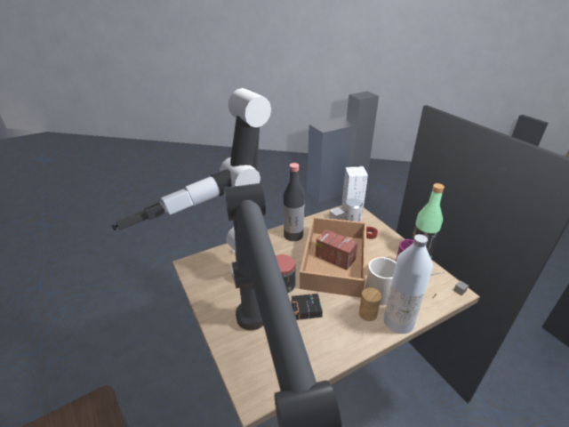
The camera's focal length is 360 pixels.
Question: Determine whether the bottle @ <293, 206> or the point at <538, 422> is closer to the camera.
[A] the point at <538, 422>
[B] the bottle @ <293, 206>
Answer: [B]

Question: Please report the distance between the lens and the box @ <336, 249>.
[A] 0.67 metres
[B] 0.21 metres
[C] 0.37 metres
[D] 1.21 metres
Answer: [D]

Question: So how far away from us is the point at <307, 223> in this picture?
[A] 6.57 metres
[B] 1.45 metres
[C] 13.96 metres
[D] 3.09 metres
Answer: [B]

Question: If I'm looking through this camera, how far away is the point at <502, 404>?
[A] 1.78 metres
[B] 2.85 metres
[C] 4.56 metres
[D] 1.11 metres
Answer: [A]

Question: Kindly provide the distance between the point at <300, 252> and the box @ <336, 249>.
[A] 0.09 metres
[B] 0.16 metres
Answer: [B]

